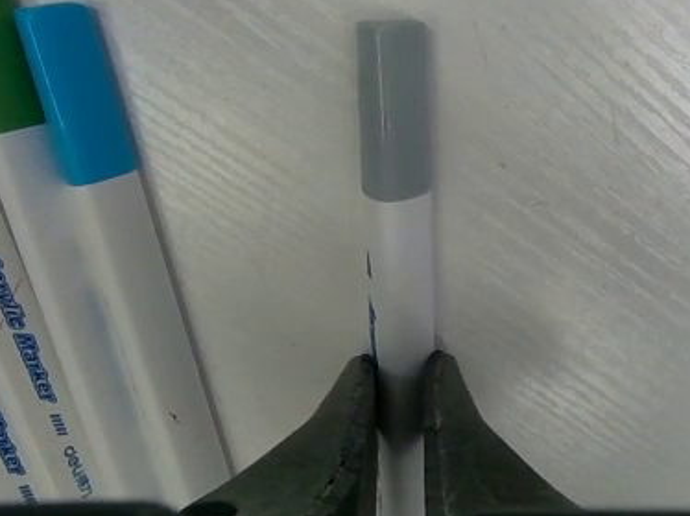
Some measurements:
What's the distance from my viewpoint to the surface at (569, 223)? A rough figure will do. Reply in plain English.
The surface at (569, 223) has a depth from the camera of 13 centimetres.

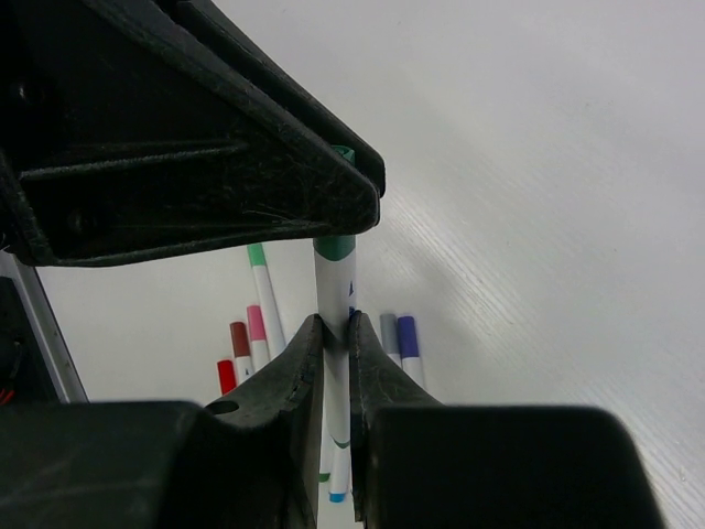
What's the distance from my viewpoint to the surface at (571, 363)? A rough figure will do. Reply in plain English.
The surface at (571, 363) has a depth from the camera of 28 centimetres.

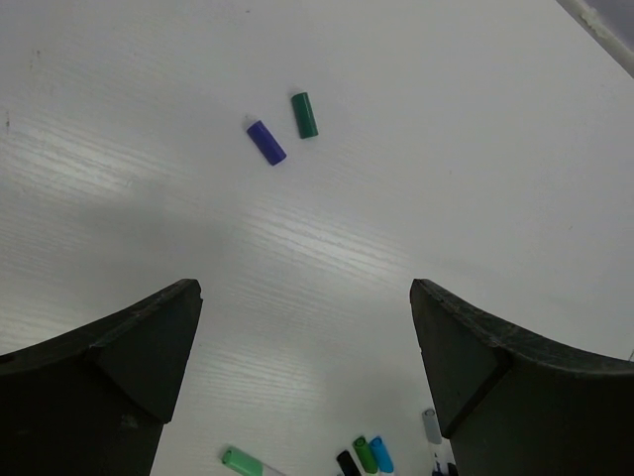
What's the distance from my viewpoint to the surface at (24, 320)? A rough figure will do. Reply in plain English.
The surface at (24, 320) has a depth from the camera of 22 centimetres.

